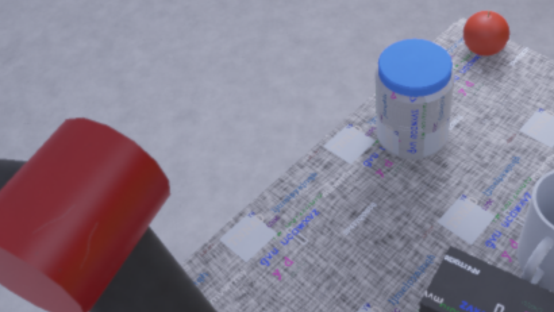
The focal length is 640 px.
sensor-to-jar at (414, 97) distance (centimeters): 67.6
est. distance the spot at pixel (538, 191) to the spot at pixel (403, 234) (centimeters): 15.6
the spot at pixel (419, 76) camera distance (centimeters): 67.3
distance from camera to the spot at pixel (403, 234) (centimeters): 69.8
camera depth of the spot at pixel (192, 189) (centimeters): 195.3
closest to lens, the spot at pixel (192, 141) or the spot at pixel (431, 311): spot at pixel (431, 311)
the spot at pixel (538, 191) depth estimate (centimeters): 60.7
